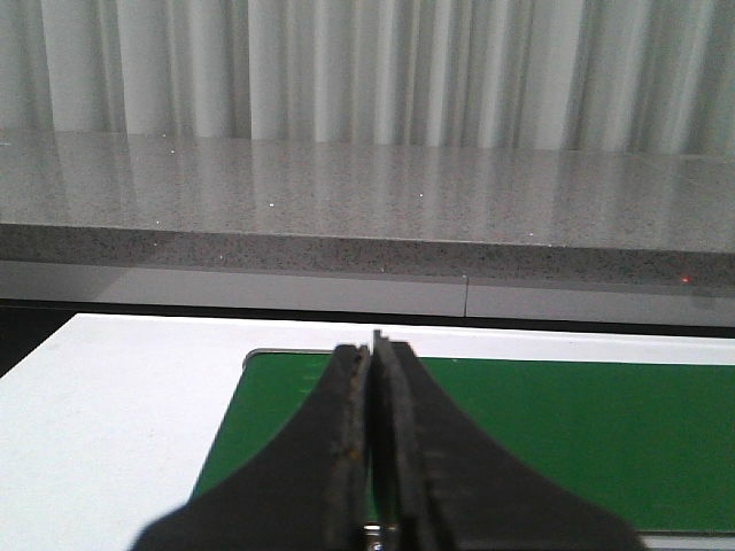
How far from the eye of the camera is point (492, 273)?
57.8cm

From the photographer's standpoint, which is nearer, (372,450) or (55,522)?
(372,450)

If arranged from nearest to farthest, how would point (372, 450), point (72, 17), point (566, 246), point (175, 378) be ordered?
1. point (372, 450)
2. point (175, 378)
3. point (566, 246)
4. point (72, 17)

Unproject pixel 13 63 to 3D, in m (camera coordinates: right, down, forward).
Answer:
(-0.685, -0.359, 1.094)

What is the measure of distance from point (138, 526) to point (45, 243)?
0.36 m

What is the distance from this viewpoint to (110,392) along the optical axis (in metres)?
0.47

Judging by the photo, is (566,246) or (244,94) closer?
(566,246)

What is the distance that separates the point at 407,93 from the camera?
43.63 inches

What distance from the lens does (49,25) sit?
1.05 meters

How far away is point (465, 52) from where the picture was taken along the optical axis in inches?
42.88

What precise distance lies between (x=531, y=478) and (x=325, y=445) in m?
0.03

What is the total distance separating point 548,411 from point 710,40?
1.01m

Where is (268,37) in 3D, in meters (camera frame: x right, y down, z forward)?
(-0.187, -0.396, 1.054)

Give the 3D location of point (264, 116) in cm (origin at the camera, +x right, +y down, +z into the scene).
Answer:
(-20.3, -26.1, 110.5)

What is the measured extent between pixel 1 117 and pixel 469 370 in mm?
1140

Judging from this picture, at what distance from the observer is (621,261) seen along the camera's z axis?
564 mm

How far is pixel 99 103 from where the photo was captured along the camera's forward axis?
3.649ft

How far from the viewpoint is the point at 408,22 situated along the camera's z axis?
106.8 cm

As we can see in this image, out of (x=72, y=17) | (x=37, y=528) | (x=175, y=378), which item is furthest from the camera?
(x=72, y=17)

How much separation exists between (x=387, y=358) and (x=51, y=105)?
1218mm

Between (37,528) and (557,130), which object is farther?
(557,130)

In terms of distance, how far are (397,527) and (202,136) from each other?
1125mm

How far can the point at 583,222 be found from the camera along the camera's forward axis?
642 mm
